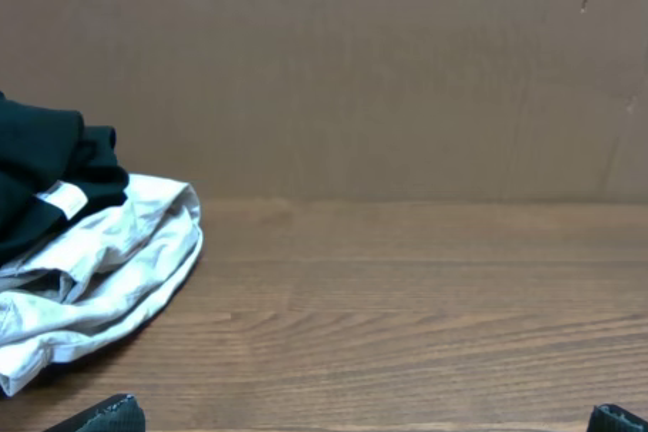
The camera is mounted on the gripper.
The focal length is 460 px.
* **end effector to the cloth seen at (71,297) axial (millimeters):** 200
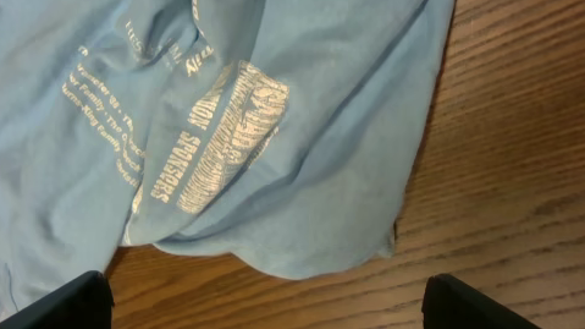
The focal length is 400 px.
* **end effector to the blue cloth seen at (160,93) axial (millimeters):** 150
